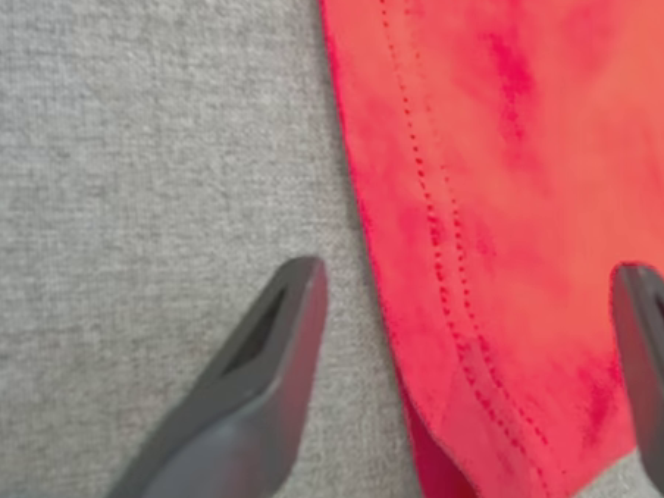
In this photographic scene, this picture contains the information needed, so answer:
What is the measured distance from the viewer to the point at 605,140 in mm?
143

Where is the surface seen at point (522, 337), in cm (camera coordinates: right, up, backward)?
(3.5, -1.6, -12.9)

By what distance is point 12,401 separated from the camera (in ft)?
0.35

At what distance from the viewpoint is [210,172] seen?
120 mm

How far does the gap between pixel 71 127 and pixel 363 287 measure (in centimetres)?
5.2

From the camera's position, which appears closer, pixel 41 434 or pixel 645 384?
pixel 645 384

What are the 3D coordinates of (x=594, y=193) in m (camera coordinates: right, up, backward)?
(0.053, 0.011, -0.140)

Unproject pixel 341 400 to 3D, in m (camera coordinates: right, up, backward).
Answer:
(0.002, -0.026, -0.124)

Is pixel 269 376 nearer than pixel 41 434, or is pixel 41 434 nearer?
pixel 269 376

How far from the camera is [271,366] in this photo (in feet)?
0.28

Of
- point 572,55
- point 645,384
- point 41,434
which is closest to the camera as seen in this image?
point 645,384

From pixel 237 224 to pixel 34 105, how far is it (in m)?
0.03

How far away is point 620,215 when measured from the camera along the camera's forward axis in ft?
0.47

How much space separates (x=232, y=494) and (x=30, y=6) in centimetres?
8.0

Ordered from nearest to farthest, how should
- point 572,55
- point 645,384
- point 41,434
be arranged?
point 645,384
point 41,434
point 572,55

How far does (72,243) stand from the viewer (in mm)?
112

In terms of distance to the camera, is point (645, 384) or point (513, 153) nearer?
point (645, 384)

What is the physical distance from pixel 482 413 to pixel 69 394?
66 mm

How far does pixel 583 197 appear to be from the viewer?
0.454ft

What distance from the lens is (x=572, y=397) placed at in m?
0.13

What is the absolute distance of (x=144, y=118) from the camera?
0.12 meters

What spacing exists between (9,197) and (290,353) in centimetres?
5.0

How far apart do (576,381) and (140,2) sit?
10.0cm
